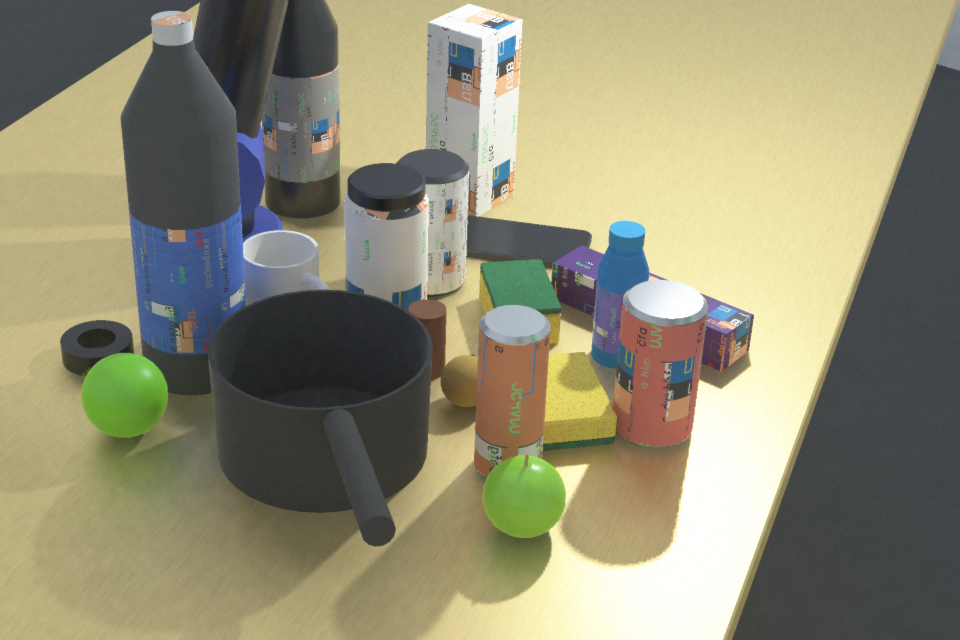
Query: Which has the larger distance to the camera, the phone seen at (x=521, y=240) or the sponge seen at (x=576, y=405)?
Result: The phone
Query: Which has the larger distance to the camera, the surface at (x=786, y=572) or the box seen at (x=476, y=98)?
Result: The surface at (x=786, y=572)
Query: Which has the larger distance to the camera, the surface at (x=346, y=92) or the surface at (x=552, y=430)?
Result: The surface at (x=346, y=92)
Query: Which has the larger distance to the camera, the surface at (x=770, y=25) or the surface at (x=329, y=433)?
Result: The surface at (x=770, y=25)
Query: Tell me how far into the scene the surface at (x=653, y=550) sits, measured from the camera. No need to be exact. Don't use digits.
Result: One hundred seventeen centimetres
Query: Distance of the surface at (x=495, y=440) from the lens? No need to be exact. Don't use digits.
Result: One hundred twenty-one centimetres
